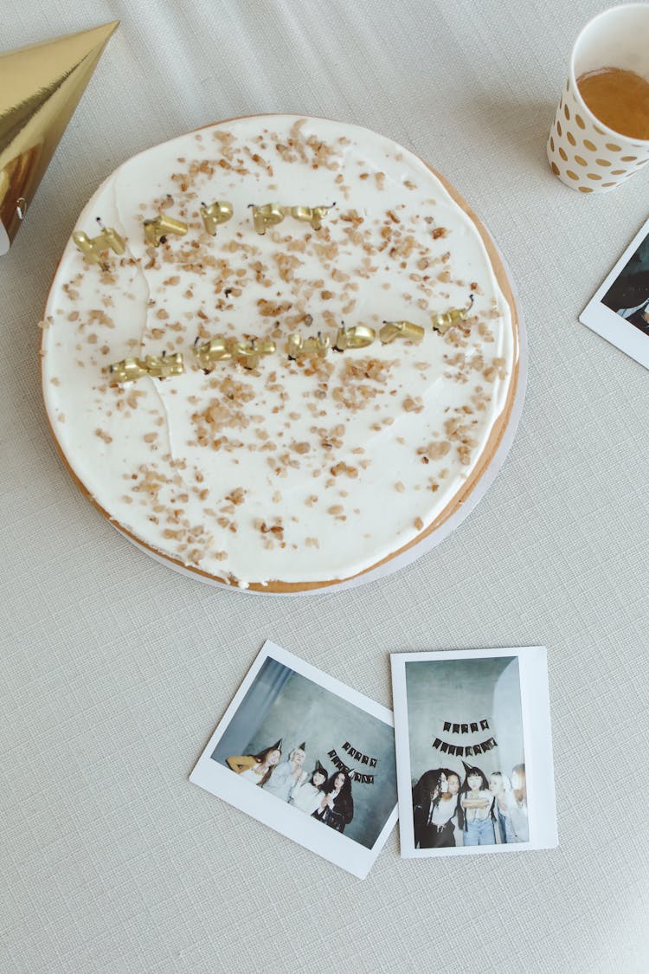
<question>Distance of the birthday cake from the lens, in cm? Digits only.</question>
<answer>55.5</answer>
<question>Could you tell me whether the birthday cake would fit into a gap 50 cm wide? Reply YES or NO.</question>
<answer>YES.</answer>
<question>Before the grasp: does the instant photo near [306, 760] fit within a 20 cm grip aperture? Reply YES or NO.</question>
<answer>YES.</answer>
